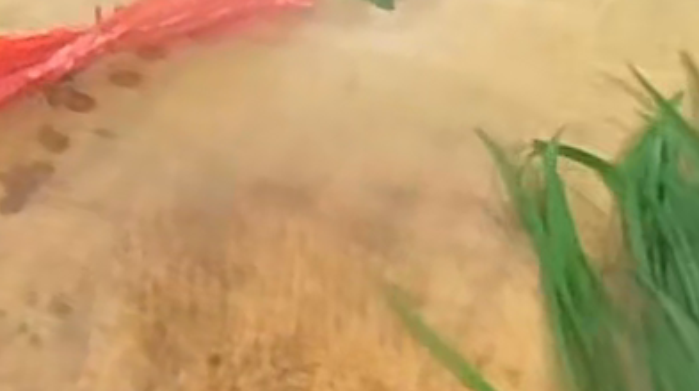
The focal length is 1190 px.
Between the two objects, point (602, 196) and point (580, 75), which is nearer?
point (602, 196)

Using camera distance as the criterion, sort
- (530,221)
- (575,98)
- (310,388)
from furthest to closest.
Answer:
(575,98) > (530,221) > (310,388)

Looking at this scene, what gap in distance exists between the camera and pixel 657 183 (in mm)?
598

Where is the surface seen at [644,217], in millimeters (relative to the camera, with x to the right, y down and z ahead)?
(142, 11, 576)

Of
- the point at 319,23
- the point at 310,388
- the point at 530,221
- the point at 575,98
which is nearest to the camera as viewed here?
the point at 310,388

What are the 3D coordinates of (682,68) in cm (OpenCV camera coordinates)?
(18.8, -7.2, 67.4)

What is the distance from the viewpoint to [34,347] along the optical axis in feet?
1.812

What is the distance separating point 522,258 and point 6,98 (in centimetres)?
30.8

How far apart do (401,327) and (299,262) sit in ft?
0.214

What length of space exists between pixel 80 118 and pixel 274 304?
0.188 meters

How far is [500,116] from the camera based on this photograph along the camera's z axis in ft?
2.133

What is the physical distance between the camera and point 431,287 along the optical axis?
567 millimetres

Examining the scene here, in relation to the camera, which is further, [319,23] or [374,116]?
[319,23]

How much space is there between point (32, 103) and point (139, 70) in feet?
0.229

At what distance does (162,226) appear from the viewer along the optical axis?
0.605 metres

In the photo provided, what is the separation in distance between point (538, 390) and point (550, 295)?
2.01 inches

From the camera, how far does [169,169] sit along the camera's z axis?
2.095 feet

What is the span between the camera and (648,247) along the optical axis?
559 millimetres

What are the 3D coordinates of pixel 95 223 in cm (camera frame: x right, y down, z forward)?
(-13.2, 1.4, 61.0)

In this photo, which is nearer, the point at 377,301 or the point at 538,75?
the point at 377,301

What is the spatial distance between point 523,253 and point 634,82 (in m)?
0.148

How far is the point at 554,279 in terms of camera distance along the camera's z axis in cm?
56.0

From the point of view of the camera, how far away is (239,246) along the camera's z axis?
1.943ft
